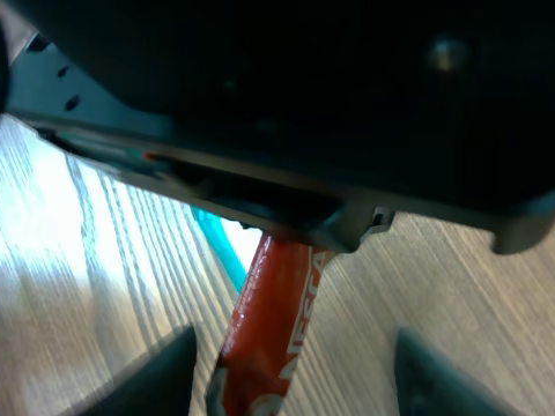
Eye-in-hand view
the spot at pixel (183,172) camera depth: 0.065 meters
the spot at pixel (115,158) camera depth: 0.072 meters
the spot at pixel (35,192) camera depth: 0.321 meters
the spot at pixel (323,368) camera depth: 0.266 meters
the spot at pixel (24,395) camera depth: 0.281 meters
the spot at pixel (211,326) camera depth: 0.281 meters
